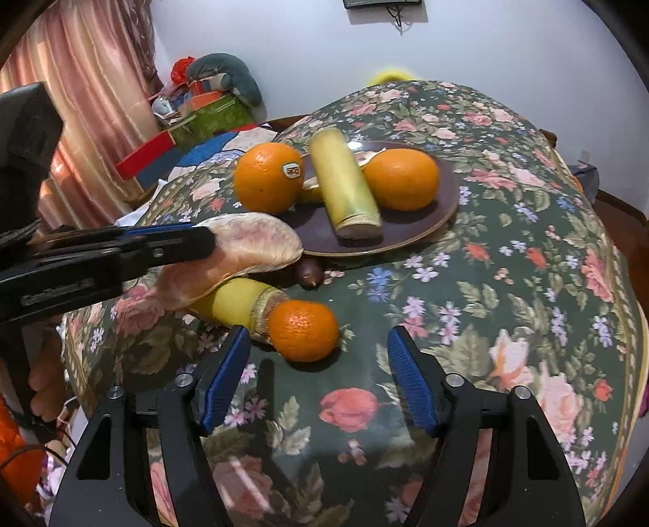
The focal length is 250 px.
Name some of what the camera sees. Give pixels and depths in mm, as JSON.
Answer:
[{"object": "small mandarin", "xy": [303, 330], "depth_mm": 118}, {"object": "small dark fruit", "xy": [309, 273], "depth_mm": 170}]

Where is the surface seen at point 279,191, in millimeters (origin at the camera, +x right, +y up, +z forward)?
(-30, 62, 191)

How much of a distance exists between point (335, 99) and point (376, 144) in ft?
4.31

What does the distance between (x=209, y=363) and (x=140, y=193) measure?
1138mm

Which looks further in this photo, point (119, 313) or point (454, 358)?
point (119, 313)

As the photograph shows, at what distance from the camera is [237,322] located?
0.434 feet

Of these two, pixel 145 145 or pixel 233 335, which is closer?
pixel 233 335

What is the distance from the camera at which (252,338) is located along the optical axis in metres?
0.15

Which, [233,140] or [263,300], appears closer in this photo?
[263,300]

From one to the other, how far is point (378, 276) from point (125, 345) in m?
0.20

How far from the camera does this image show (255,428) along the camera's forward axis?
10.8 centimetres

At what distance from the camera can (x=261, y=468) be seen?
0.301ft

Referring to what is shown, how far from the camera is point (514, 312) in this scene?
0.12m

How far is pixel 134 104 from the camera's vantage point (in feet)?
3.59

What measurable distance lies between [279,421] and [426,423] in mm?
77

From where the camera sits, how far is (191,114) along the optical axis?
1.18 m

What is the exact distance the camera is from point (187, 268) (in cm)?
13.3

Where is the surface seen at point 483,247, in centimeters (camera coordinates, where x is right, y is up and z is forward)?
(12.3, 1.6, 15.7)
